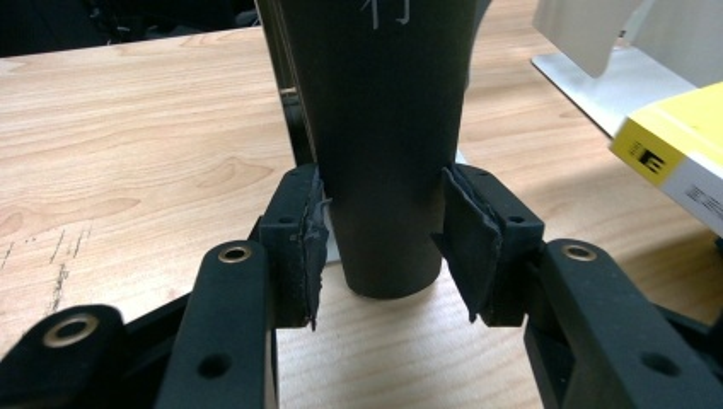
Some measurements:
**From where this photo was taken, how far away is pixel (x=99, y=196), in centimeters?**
18.3cm.

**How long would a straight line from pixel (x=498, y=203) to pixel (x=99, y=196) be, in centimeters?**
19.0cm.

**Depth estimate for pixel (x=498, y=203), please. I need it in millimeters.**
83mm.

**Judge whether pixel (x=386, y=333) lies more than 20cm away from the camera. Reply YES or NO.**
NO.

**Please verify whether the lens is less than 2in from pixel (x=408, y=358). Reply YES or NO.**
NO.

